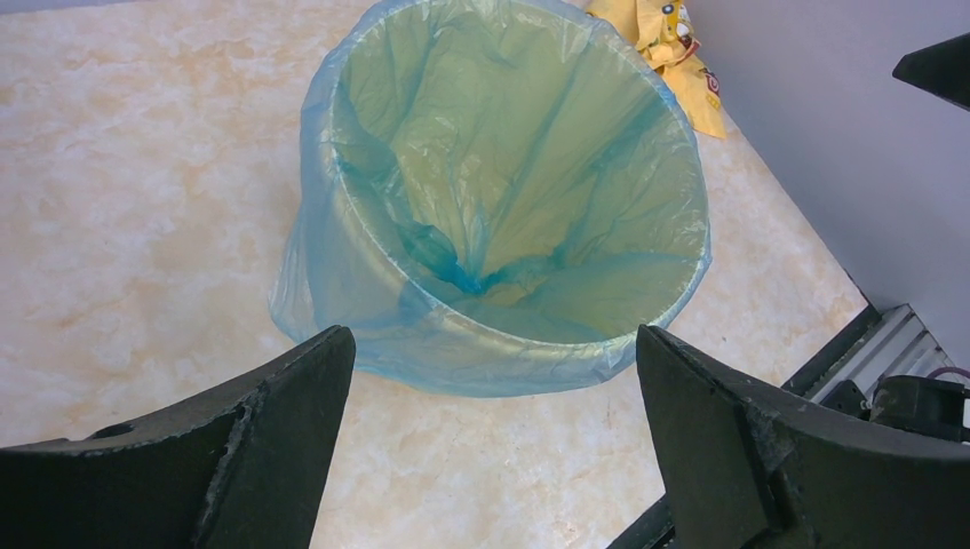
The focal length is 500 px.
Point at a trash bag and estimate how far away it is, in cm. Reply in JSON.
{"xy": [500, 239], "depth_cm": 47.1}
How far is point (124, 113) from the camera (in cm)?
45.7
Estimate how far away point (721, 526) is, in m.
0.093
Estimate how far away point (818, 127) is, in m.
0.747
